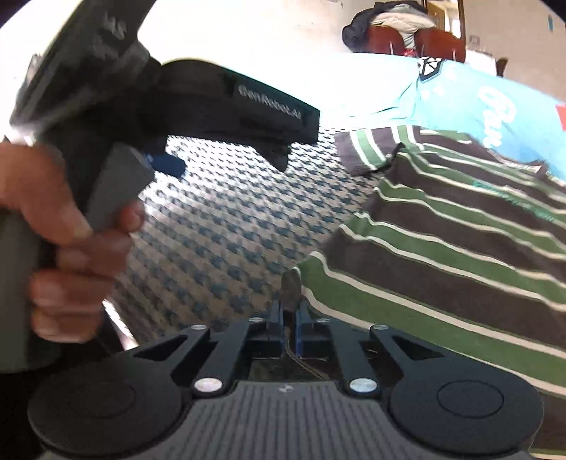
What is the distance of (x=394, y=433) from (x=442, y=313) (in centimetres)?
15.6

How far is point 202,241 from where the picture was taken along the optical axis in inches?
10.48

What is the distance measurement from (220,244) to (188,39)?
1250mm

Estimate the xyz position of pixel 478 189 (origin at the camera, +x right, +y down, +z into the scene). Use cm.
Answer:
(26.8, -7.8, 28.7)

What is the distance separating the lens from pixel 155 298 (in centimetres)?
21.8

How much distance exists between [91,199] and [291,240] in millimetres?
188

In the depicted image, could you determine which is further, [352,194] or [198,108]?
[352,194]

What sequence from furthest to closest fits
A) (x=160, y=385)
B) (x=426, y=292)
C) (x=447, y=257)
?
(x=447, y=257), (x=426, y=292), (x=160, y=385)

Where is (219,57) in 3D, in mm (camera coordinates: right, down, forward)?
(-332, -961, 1071)

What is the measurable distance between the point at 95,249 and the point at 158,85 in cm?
7.9

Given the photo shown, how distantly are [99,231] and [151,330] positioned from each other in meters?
0.124

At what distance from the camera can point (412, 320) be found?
165 mm

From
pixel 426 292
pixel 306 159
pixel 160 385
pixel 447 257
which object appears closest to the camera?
pixel 160 385

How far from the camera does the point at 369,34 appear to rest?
1333 mm

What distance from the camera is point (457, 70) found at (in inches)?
14.76

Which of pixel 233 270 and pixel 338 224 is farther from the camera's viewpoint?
pixel 338 224

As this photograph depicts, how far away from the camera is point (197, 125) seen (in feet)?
0.361

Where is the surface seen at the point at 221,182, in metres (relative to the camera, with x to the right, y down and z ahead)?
(-0.094, -0.094, 0.377)

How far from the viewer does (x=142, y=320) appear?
204 millimetres

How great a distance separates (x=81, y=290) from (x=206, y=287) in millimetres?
126

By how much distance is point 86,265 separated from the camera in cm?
9.9

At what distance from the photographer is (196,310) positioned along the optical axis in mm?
203

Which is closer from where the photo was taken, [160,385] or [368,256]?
[160,385]
